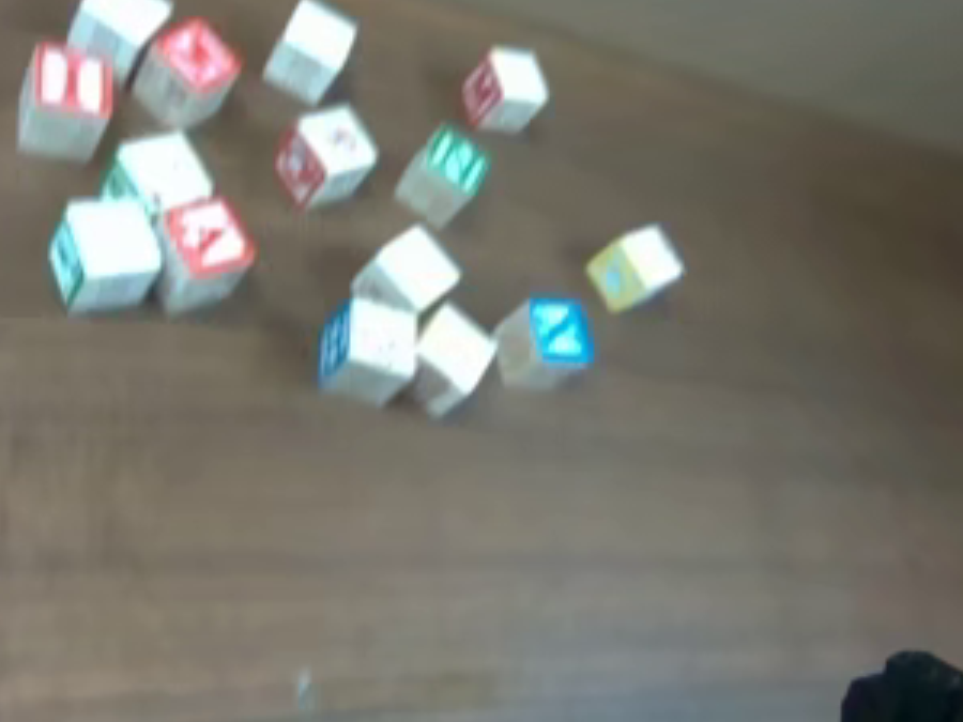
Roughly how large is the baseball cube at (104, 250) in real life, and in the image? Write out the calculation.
Real size ≈ 4.1 cm
Opposite edges: (104, 200), (104, 309)
Apparent size = 309 − 200 = 109 px
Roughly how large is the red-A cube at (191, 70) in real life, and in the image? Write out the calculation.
Real size ≈ 4.5 cm
Opposite edges: (150, 112), (223, 39)
Apparent size = √((223 − 150)² + (112 − 39)²) = 103 px
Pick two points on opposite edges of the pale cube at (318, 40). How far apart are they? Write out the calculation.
Real size ≈ 4.5 cm
Opposite edges: (289, 95), (335, 10)
Apparent size = √((335 − 289)² + (95 − 10)²) = 97 px
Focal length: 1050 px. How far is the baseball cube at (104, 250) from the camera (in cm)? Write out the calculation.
Depth = focal length × real size ÷ apparent size = 1050 × 4.1 ÷ 109 = 39.5 cm
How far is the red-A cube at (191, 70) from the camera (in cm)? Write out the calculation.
Depth = focal length × real size ÷ apparent size = 1050 × 4.5 ÷ 103 = 45.9 cm
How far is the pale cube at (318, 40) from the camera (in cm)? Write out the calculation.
Depth = focal length × real size ÷ apparent size = 1050 × 4.5 ÷ 97 = 48.7 cm
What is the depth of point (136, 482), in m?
0.379
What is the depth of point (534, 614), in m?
0.436
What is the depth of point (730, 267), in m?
0.619
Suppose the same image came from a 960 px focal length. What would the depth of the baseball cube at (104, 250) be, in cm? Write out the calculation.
Depth = focal length × real size ÷ apparent size = 960 × 4.1 ÷ 109 = 36.1 cm
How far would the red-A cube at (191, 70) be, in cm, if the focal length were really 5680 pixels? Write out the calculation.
Depth = focal length × real size ÷ apparent size = 5680 × 4.5 ÷ 103 = 248.2 cm
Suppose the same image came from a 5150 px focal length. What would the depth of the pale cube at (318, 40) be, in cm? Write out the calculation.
Depth = focal length × real size ÷ apparent size = 5150 × 4.5 ÷ 97 = 238.9 cm
